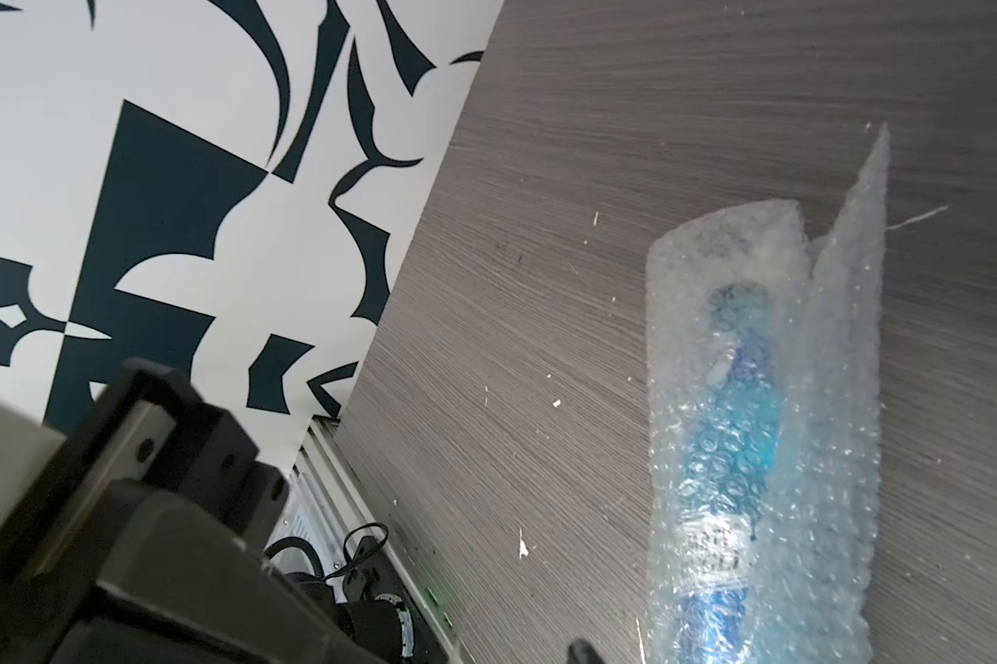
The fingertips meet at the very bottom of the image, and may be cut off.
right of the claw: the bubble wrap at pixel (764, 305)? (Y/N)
Y
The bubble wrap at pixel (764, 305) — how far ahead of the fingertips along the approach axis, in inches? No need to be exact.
6
